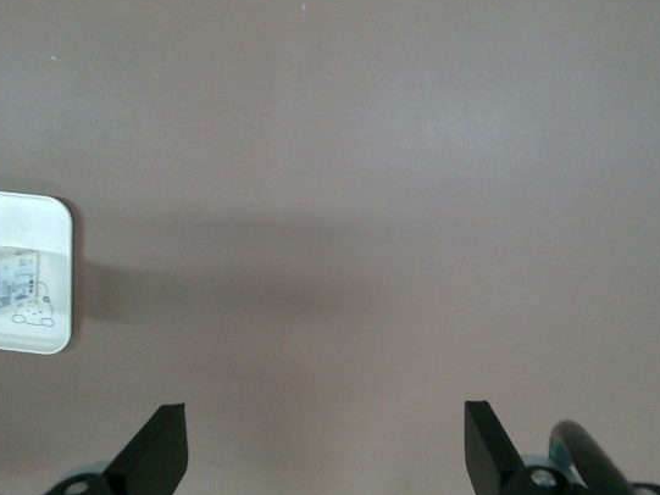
Calculate the distance from pixel (195, 290) to pixel (655, 456). No need to be exact. Tell me briefly. In the real scene, pixel (195, 290) and pixel (655, 456) are separated by 669 mm, point to point.
Calculate the distance from pixel (526, 227) to pixel (29, 68). No need to be exact. Tell me briefly. In the real scene, pixel (526, 227) and pixel (29, 68) are separated by 671 mm, point to point.
Calculate the distance from pixel (361, 421) to pixel (417, 9). No need to be exact. Tell me briefly. In the real scene, pixel (361, 421) and pixel (417, 9) are separated by 544 mm, point to point.
What's the depth to pixel (526, 227)? No need to be exact. Tell me briefly. Pixel (526, 227) sits 590 mm from the camera.
Compute the depth of pixel (442, 193) in camera coordinates. No need to be exact. Tell me briefly. Looking through the camera, pixel (442, 193) is about 594 mm away.
